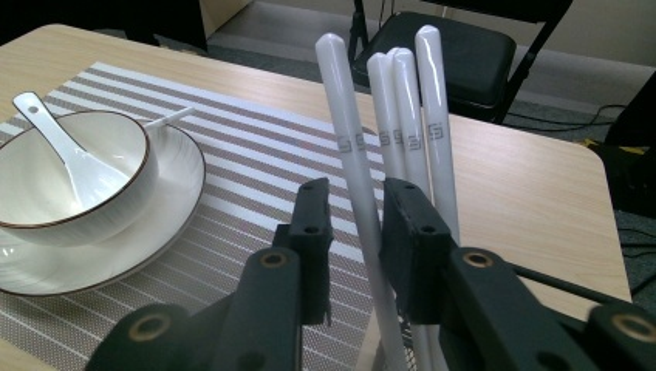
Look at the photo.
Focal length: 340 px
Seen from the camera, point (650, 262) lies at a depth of 1.030 meters.
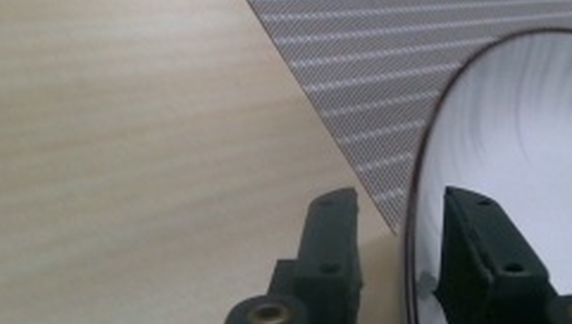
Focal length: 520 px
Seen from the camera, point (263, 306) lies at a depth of 0.073 meters.
